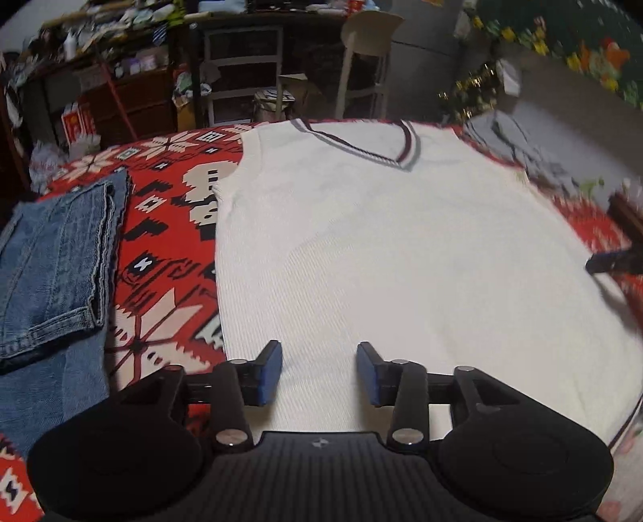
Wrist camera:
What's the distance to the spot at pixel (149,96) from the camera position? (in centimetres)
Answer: 113.0 centimetres
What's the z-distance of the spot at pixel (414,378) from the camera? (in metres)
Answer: 0.091 metres
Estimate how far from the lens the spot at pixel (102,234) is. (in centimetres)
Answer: 18.8 centimetres
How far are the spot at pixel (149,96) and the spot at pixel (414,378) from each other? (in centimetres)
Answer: 168.9 centimetres
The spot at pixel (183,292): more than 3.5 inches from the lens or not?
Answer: Yes
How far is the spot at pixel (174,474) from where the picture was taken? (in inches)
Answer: 1.7 inches
